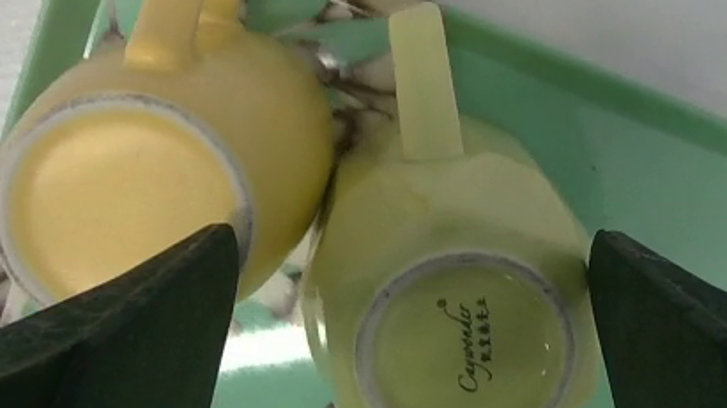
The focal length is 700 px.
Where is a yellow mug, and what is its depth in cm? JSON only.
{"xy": [190, 128], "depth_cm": 15.2}
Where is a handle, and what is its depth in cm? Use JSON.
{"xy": [425, 89], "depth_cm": 18.0}
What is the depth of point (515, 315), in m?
0.14
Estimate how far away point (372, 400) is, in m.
0.15
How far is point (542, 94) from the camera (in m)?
0.25
